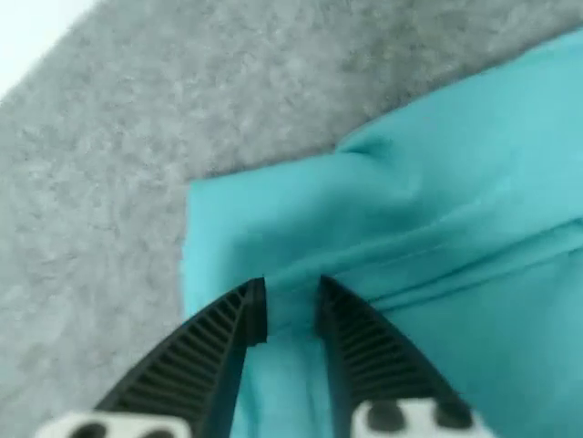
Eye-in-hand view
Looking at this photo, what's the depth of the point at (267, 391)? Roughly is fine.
13 cm
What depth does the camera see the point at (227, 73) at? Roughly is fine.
17 cm
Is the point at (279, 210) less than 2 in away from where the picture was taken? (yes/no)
no
